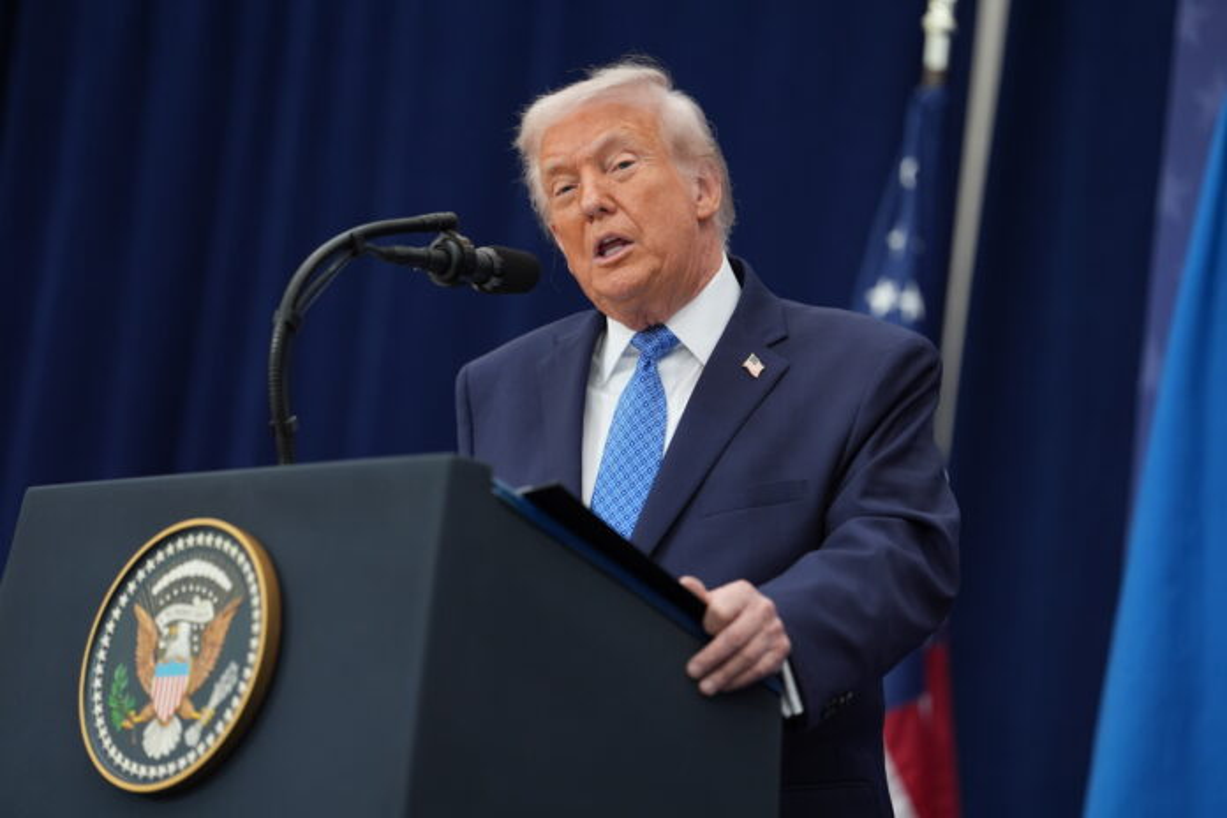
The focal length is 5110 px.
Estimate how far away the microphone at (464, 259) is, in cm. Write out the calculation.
Edge pixels: (371, 245), (531, 290)
Physical size across the view ~ 16.9 cm
Apparent size = sqrt((531 - 371)**2 + (290 - 245)**2) = 166 px
Distance from the camera = focal length * physical size / apparent size = 5110 * 16.9 / 166 = 520.2 cm
